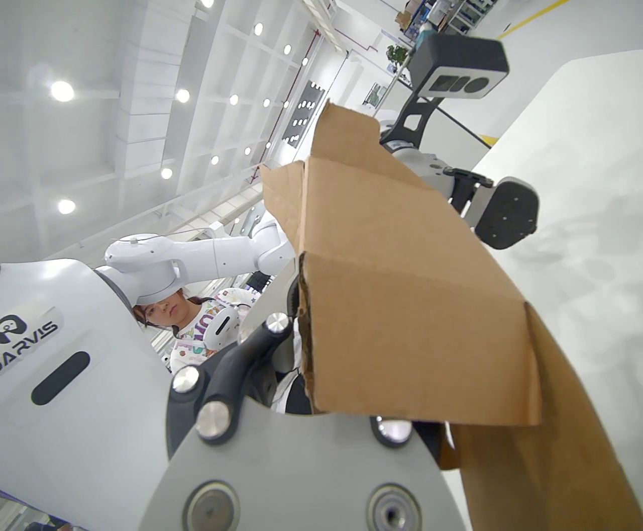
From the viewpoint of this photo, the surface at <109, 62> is 302.7 centimeters away.
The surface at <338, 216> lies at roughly 8.7 centimeters from the camera.
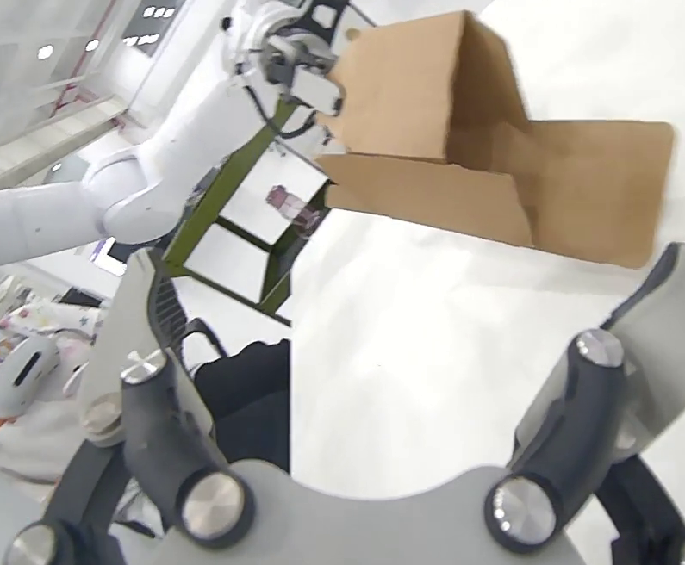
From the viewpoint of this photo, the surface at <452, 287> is 37.7 centimeters away.
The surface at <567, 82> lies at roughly 34.2 centimeters from the camera.
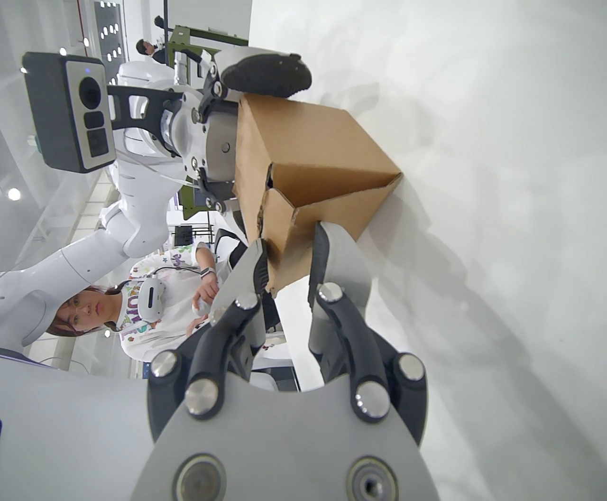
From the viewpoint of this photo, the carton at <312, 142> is 12.2 centimeters away.
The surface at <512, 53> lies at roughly 7.3 centimeters from the camera.
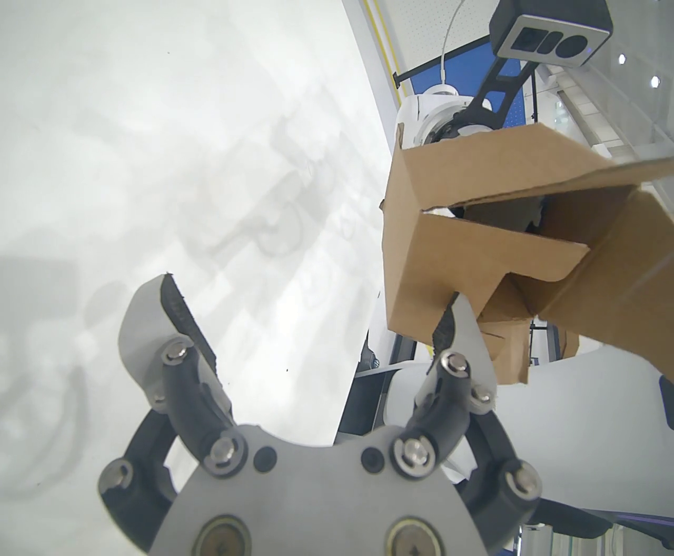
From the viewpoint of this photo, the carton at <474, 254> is 10.2 centimeters away.
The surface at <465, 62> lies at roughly 208.0 centimeters from the camera.
